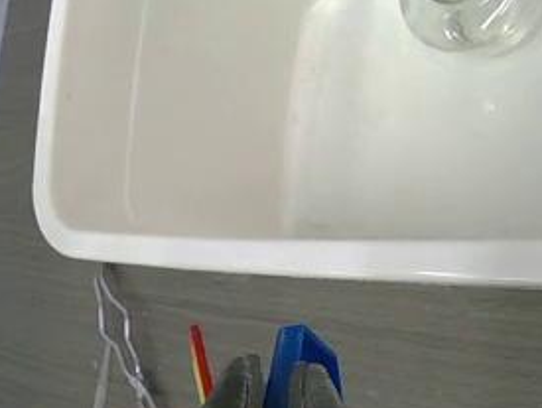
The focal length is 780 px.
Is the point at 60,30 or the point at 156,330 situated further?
the point at 156,330

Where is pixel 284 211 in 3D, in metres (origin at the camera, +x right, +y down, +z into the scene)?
(0.010, 0.006, 0.524)

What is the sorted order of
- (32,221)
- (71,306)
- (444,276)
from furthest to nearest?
(32,221) > (71,306) > (444,276)

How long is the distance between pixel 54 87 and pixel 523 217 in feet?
0.84

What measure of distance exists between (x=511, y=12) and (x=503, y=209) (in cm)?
10.3

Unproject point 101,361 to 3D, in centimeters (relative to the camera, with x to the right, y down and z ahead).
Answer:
(-13.6, 12.7, 61.7)

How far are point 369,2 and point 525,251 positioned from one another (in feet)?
1.03

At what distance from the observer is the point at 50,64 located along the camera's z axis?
41.0 cm

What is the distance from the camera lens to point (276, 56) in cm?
52.8

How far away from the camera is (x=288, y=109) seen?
1.752 feet

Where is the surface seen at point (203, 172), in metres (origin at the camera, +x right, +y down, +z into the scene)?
(-0.040, -0.018, 0.476)

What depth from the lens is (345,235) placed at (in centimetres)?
48.9

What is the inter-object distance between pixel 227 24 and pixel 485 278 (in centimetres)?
30.6

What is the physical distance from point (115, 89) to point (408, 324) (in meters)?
0.21

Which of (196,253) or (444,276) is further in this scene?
(196,253)

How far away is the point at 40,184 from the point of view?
39.7 centimetres

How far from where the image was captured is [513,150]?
42.8 cm

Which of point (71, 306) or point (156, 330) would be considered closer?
point (156, 330)

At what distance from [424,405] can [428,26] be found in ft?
0.69

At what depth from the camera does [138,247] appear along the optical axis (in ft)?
1.12

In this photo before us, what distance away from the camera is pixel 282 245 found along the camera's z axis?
0.953ft

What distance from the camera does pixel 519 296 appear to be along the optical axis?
41.2 centimetres

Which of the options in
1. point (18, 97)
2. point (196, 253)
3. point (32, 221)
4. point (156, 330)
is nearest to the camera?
point (196, 253)
